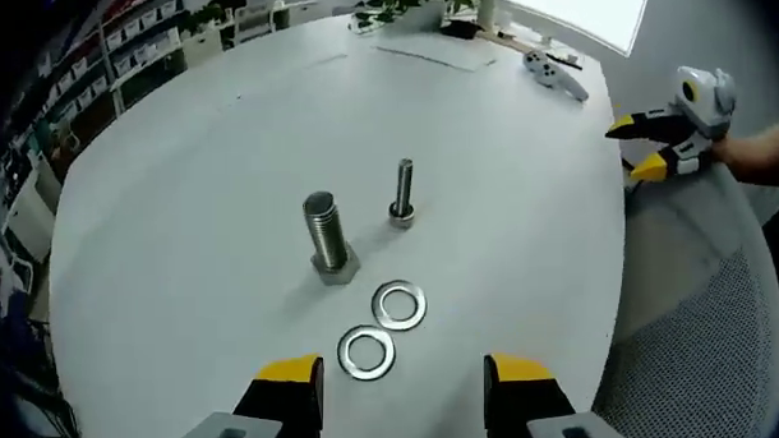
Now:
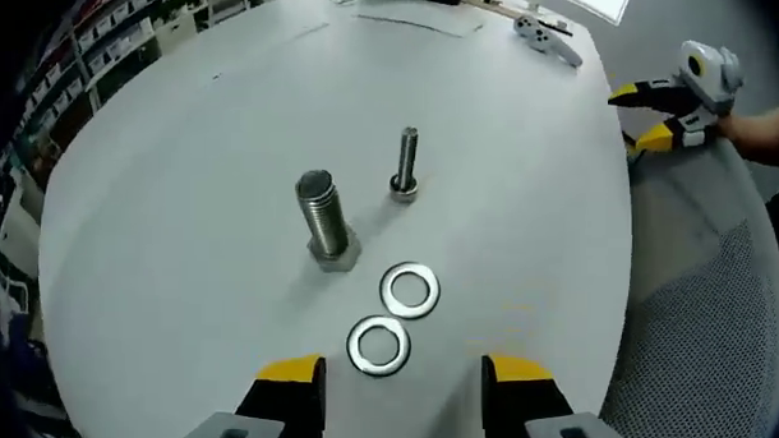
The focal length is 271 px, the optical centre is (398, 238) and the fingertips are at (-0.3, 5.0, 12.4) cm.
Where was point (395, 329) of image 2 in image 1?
[382, 339]
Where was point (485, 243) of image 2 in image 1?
[476, 266]
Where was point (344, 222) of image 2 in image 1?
[343, 239]
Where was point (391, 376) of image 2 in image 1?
[377, 381]
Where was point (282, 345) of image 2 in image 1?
[278, 349]
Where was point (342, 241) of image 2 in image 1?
[342, 257]
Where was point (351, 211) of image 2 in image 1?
[352, 231]
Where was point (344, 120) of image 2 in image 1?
[353, 147]
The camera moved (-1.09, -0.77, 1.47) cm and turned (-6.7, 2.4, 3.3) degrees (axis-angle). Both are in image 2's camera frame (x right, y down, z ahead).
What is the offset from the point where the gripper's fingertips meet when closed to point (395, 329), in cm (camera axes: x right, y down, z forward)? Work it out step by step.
Match in image 1: (382, 339)
Lens distortion: too large to triangulate
Depth ≈ 14.9 cm
Right of the camera ≈ -0.2 cm
Down from the camera ≈ 5.2 cm
Offset = (right, down, depth) - fingertips = (-0.2, 5.2, 14.9) - (-0.3, 5.0, 12.4) = (0.1, 0.2, 2.5) cm
Would closing now pinch that exact spot? no
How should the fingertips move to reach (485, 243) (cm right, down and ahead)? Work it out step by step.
Match in image 1: (476, 266)
Lens distortion: small
Corrected for the turn = (476, 266) rotated by (6.7, -2.4, -3.3) degrees = (464, 230)
Disparity in x = 464 - 485 = -21 px
Pixels from centre = 464 - 398 = 66 px
Depth = (focal length * move right - pixels from centre * move ahead) / disparity = (271 * (-1.09) - 66 * 1.47) / (-21) = (-295.39 - 97.02) / (-21) = -392.41 / (-21) = 18.7 cm
Right of the camera ≈ 6.2 cm
Down from the camera ≈ 0.3 cm
Offset = (right, down, depth) - fingertips = (6.2, 0.3, 18.7) - (-0.3, 5.0, 12.4) = (6.5, -4.7, 6.3) cm
Would closing now pinch that exact spot? no
